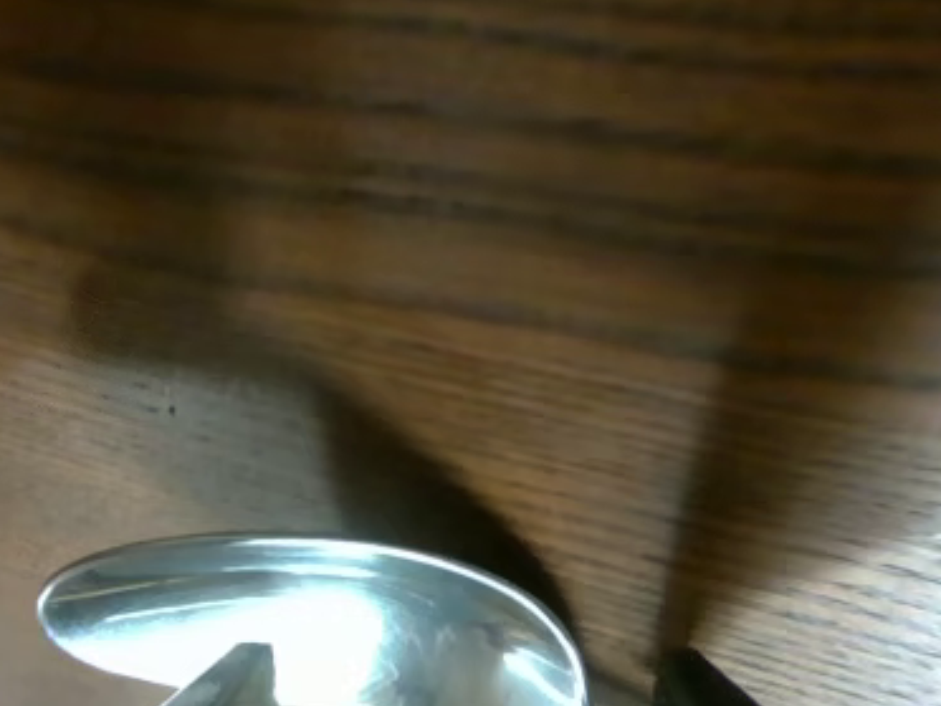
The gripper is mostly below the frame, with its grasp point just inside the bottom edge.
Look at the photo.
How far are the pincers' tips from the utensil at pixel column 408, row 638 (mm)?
9

